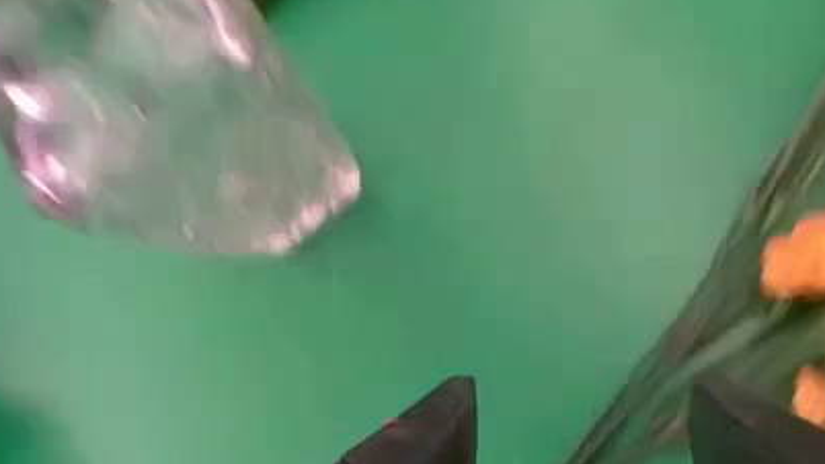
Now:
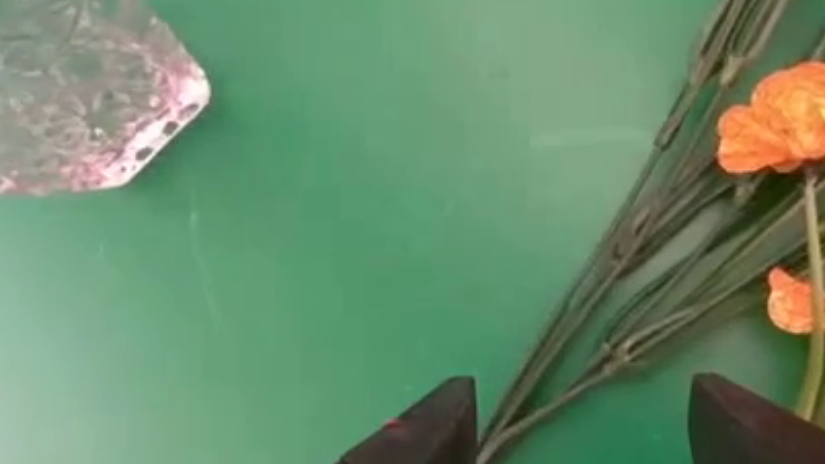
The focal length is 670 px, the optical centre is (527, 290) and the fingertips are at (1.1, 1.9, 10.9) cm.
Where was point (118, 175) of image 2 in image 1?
[281, 244]
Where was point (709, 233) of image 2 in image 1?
[751, 335]
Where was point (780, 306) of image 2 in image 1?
[805, 400]
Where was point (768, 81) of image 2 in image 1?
[805, 225]
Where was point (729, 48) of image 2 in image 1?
[777, 191]
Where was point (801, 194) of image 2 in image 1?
out of view
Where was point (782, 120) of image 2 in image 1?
[814, 256]
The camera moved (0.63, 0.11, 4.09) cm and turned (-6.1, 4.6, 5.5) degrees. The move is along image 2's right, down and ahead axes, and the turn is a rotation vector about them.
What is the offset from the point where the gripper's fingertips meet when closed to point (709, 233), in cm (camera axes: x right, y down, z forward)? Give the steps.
Same point in image 1: (751, 335)
Lens distortion: small
Without the rotation = (751, 335) rotated by (6.1, -4.6, -5.5) degrees = (692, 245)
Disparity in x = 692 - 709 = -17 px
Pixels from centre = 692 - 527 = 165 px
Depth = (focal length · move right - pixels from centre · move ahead) / disparity = (670 · 0.63 - 165 · 4.09) / (-17) = (422.1 - 674.85) / (-17) = -252.75 / (-17) = 14.9 cm
Right of the camera = (x - centre x) · depth / focal length = (709 - 527) · 14.9 / 670 = 4.0 cm
Down from the camera = (y - centre y) · depth / focal length = (233 - 290) · 14.9 / 670 = -1.3 cm
Offset = (right, down, depth) - fingertips = (4.0, -1.3, 14.9) - (1.1, 1.9, 10.9) = (2.9, -3.2, 4.0) cm
Would the fingertips close on that exact spot? no
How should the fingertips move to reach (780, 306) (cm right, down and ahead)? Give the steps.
Same point in image 1: (805, 400)
Lens distortion: small
Without the rotation = (805, 400) rotated by (6.1, -4.6, -5.5) degrees = (747, 302)
Disparity in x = 747 - 780 = -33 px
Pixels from centre = 747 - 527 = 220 px
Depth = (focal length · move right - pixels from centre · move ahead) / disparity = (670 · 0.63 - 220 · 4.09) / (-33) = (422.1 - 899.8) / (-33) = -477.7 / (-33) = 14.5 cm
Right of the camera = (x - centre x) · depth / focal length = (780 - 527) · 14.5 / 670 = 5.5 cm
Down from the camera = (y - centre y) · depth / focal length = (306 - 290) · 14.5 / 670 = 0.3 cm
Offset = (right, down, depth) - fingertips = (5.5, 0.3, 14.5) - (1.1, 1.9, 10.9) = (4.4, -1.6, 3.6) cm
Would the fingertips close on that exact spot? no
